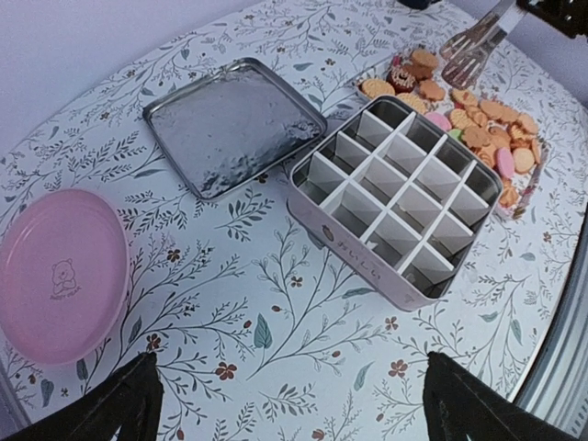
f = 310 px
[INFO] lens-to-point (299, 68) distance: 43 centimeters
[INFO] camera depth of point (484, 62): 30 centimeters
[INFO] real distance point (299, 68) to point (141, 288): 36 centimeters
